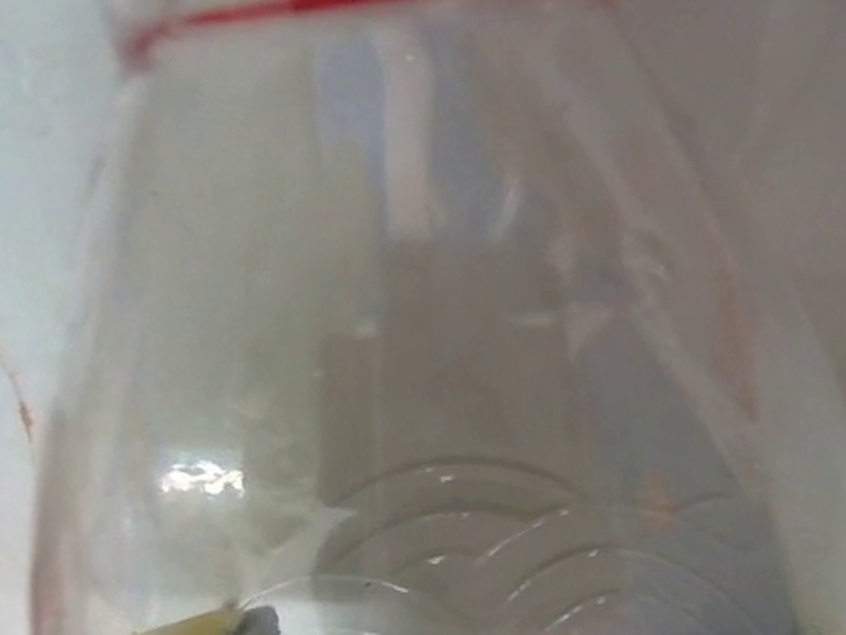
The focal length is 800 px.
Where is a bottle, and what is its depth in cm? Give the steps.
Pixel: (464, 477)
Edge pixels: (64, 376), (827, 364)
Size in pixels = √((827 − 64)² + (376 − 364)²) = 763 px
True size ≈ 8.8 cm
Distance = focal length × true size / size in pixels = 800 × 8.8 / 763 = 9.2 cm
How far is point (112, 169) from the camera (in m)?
0.085
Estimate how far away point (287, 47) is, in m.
0.082
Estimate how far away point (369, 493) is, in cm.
9.5
